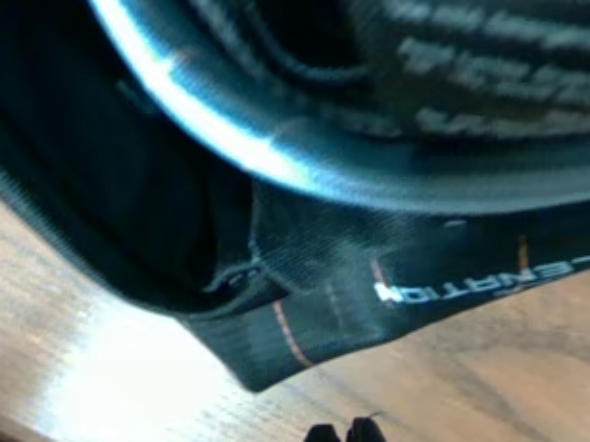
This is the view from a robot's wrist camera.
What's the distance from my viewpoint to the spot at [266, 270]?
Depth: 0.108 metres.
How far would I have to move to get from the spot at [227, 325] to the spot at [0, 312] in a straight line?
approx 0.082 metres
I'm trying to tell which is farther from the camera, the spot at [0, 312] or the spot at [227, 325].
Probably the spot at [0, 312].
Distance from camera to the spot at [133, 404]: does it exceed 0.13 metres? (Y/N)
Y.
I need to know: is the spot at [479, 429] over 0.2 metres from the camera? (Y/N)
N.
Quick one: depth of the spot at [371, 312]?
The camera is 0.112 metres from the spot at [371, 312].
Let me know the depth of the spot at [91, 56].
About 0.093 metres from the camera.
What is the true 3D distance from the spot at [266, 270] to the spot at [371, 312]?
About 0.021 metres apart.
